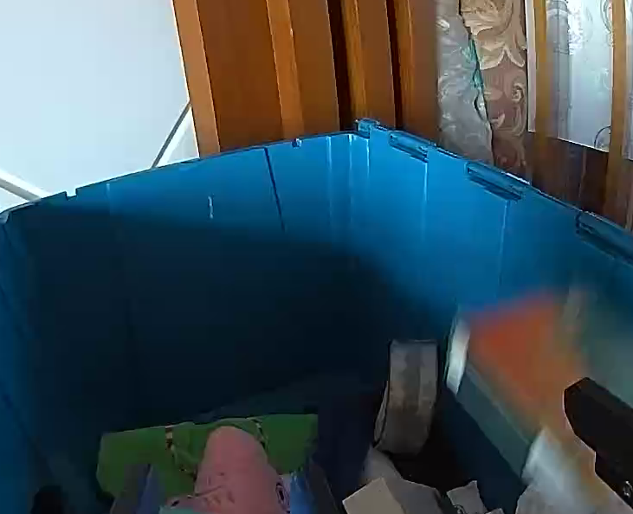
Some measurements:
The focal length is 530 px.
Prompt: Tell me if the spot at pixel (484, 310) is nearer to the camera than 710 millimeters. Return JSON.
Response: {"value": true}

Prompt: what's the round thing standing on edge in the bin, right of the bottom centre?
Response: It looks like a roll of wide tape standing on its edge.

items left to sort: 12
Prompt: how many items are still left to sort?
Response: 12 items

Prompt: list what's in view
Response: A big plastic bin with a green item, a pink item, a roll of tape and some blurry things inside, plus wooden furniture and patterned fabric behind it.

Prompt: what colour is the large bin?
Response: Blue

Prompt: How much more distant than the blue crate at (187, 243) is the spot at pixel (596, 18)? Report lengths in millimeters. Return JSON.
Response: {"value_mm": 509}

Prompt: Depth check: which is nearer the camera, the spot at pixel (99, 294) or the spot at pixel (316, 206)? Return JSON.
Response: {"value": "spot at pixel (99, 294)"}

Prompt: Estimate the distance between the camera and the spot at pixel (514, 248). Report lengths in millimeters. Return JSON.
Response: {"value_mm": 370}

